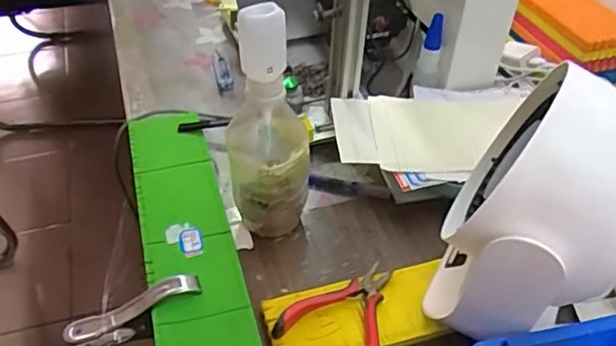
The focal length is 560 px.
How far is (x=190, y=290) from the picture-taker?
47.4 centimetres

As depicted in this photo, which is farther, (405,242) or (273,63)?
(405,242)

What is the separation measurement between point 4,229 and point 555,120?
1.354 meters

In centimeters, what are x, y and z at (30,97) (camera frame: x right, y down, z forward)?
(-119.0, -32.3, 239.3)

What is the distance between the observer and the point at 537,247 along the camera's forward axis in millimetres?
344

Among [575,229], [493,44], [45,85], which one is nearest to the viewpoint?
[575,229]

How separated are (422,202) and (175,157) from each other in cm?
27.3

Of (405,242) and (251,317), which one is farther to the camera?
(405,242)

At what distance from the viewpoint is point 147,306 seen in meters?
0.472

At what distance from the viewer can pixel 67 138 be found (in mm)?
1946

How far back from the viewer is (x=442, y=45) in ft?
1.995

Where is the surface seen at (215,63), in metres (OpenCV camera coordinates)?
(-0.127, -0.150, 0.775)

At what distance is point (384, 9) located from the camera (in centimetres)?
63.7

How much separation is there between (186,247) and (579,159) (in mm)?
339

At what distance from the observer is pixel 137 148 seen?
646mm

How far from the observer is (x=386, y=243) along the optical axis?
0.546 meters

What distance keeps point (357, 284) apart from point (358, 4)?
0.251 m

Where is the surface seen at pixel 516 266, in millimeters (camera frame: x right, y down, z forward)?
(132, 59, 360)

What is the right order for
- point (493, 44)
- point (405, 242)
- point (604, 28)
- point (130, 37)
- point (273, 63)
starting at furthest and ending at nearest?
point (130, 37)
point (604, 28)
point (493, 44)
point (405, 242)
point (273, 63)

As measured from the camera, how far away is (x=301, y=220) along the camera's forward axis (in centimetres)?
55.8

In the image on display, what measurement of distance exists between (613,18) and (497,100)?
217mm

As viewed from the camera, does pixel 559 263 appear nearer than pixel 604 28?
Yes

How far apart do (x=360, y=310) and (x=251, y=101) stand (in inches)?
7.72
